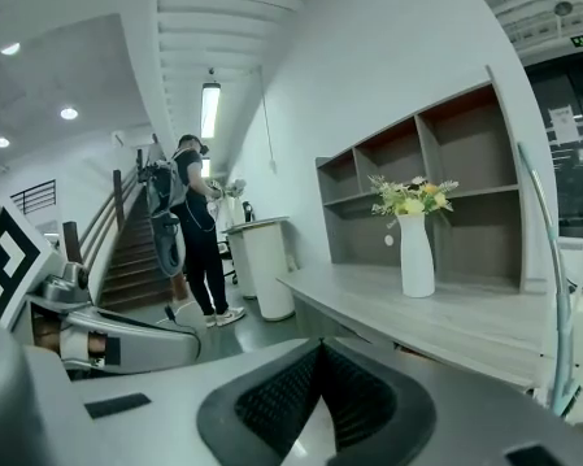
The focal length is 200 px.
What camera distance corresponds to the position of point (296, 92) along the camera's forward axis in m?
1.380

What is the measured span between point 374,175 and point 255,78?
2367 mm

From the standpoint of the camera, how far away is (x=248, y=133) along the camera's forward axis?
268.1 centimetres

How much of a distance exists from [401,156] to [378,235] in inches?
15.02

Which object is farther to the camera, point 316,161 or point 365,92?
point 316,161

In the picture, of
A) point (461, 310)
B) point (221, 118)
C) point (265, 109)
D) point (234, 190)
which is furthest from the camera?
point (221, 118)

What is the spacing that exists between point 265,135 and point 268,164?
327 mm

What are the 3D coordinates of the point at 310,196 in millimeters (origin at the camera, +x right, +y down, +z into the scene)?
(141, -271, 1434)

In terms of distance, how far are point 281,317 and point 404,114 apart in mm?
1463

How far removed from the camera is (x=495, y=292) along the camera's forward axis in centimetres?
33.7

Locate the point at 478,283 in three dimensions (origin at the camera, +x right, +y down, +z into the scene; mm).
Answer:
(549, 146, 415)

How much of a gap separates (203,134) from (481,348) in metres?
3.649

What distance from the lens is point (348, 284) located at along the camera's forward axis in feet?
2.268

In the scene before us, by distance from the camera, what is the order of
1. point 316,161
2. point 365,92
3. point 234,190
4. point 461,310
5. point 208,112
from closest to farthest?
point 461,310, point 365,92, point 316,161, point 234,190, point 208,112

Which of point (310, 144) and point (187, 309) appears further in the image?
point (187, 309)

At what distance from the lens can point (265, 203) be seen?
2.428m

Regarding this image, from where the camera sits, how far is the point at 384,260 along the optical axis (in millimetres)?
867

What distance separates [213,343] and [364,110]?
5.599 ft

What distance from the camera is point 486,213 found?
1.418ft

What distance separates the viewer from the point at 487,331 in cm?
23.2

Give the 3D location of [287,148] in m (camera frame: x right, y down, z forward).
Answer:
(-0.045, -0.743, 1.670)

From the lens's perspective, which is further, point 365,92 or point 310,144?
point 310,144

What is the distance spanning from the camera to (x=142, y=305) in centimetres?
240.0
